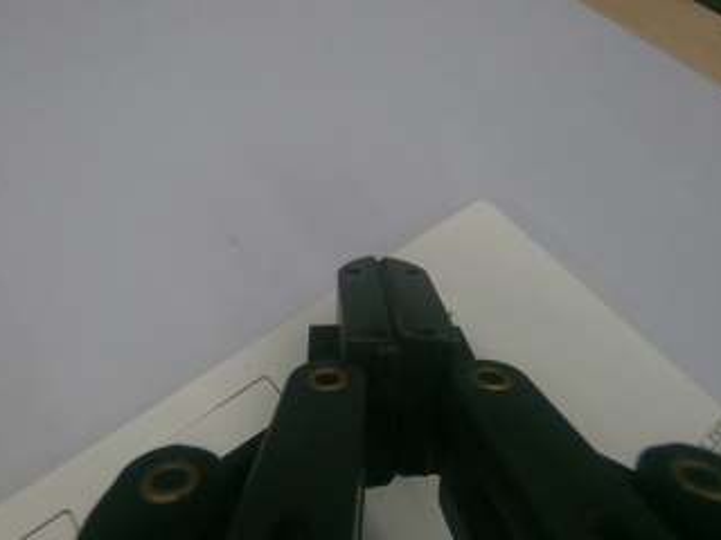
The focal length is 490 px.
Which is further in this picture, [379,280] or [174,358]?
[174,358]

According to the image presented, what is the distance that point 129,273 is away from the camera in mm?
144

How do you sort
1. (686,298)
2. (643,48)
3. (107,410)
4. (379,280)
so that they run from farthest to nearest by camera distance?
1. (643,48)
2. (686,298)
3. (107,410)
4. (379,280)

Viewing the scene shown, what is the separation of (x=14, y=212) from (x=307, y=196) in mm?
96

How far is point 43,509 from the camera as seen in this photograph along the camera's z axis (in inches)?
3.46

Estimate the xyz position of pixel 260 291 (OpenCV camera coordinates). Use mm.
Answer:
(-30, 6, 146)

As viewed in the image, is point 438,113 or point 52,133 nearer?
point 52,133

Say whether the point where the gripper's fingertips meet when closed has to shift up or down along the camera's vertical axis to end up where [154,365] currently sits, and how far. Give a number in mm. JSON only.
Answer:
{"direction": "down", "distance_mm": 20}

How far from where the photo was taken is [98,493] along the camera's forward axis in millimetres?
91

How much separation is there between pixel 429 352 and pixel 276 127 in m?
0.14

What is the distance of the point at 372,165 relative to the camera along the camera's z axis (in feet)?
0.59

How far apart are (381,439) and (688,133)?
0.20 metres

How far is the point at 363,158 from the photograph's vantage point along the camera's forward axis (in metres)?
0.18

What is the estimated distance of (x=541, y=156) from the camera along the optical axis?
0.19 metres

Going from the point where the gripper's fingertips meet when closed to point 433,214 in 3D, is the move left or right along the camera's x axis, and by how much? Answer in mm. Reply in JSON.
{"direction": "right", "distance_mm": 25}

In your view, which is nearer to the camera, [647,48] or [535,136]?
[535,136]

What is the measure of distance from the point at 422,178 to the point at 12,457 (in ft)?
0.49

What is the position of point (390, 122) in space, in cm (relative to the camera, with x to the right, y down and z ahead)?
(1.2, -5.8, 19.3)

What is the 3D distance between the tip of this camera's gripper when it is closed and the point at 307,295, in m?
0.04

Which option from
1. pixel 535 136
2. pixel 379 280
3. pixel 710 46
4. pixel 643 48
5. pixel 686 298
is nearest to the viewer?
pixel 379 280

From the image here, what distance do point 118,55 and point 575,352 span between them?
0.20 meters

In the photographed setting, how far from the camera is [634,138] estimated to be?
205 mm

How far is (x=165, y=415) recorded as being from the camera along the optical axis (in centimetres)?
10.0

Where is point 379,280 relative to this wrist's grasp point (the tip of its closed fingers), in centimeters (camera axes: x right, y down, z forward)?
(0.3, -0.5, -1.7)

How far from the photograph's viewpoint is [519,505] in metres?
0.05

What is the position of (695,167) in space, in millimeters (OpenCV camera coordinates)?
(130, -40, 199)
